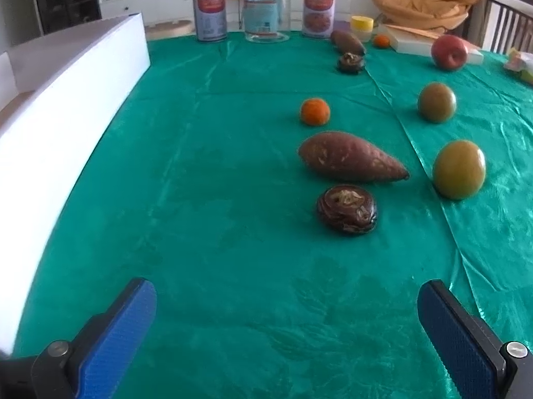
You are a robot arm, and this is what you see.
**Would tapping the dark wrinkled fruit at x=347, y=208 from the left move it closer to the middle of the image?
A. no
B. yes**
A. no

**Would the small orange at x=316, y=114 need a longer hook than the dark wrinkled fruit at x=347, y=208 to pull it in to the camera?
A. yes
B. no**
A. yes

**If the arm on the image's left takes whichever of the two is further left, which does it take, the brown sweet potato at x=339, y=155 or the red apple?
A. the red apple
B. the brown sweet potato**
B. the brown sweet potato

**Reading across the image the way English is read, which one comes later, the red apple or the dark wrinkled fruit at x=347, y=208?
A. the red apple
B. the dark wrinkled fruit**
A. the red apple

